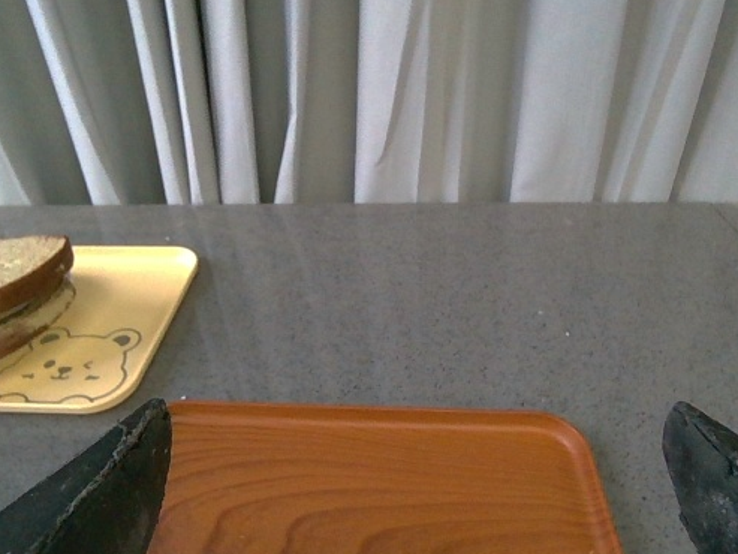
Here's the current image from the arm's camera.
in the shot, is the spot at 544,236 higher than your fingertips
yep
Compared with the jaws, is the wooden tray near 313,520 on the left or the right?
left
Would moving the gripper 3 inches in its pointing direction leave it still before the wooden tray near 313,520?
yep
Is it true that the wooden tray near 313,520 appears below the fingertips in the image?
yep
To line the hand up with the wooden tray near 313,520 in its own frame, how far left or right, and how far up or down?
left: 1.6 inches, down: 8.9 inches
